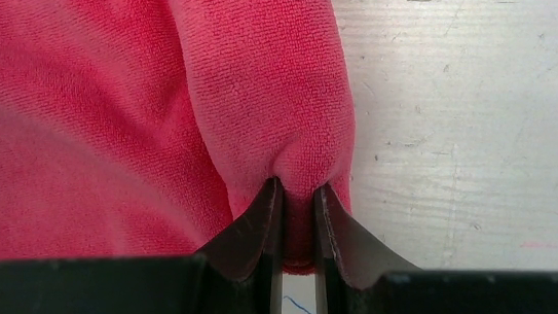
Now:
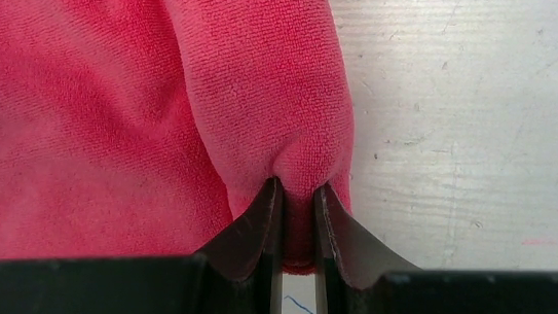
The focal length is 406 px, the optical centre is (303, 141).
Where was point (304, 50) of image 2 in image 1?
[306, 51]
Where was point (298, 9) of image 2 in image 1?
[301, 10]
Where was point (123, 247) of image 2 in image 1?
[123, 245]
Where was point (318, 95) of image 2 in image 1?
[320, 96]
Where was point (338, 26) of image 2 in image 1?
[341, 27]
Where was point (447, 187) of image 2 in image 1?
[447, 189]
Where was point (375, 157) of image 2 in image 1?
[376, 158]
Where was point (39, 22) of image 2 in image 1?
[41, 18]
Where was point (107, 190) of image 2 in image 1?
[107, 188]
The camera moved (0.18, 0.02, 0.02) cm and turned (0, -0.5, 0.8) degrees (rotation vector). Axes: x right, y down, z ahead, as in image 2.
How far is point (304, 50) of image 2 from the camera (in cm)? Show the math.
Match in image 1: (306, 51)
Lens distortion: small
Without the rotation = (306, 51) rotated by (0, 0.5, -0.8) degrees = (308, 51)
Disparity in x = 308 - 304 = 4 px, too small to triangulate
Estimated depth ≈ 13.0 cm
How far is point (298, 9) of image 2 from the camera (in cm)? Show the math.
Match in image 1: (301, 10)
Lens distortion: small
Without the rotation = (301, 10) rotated by (0, 0.5, -0.8) degrees = (303, 10)
Disparity in x = 303 - 298 = 5 px, too small to triangulate
Estimated depth ≈ 12.9 cm
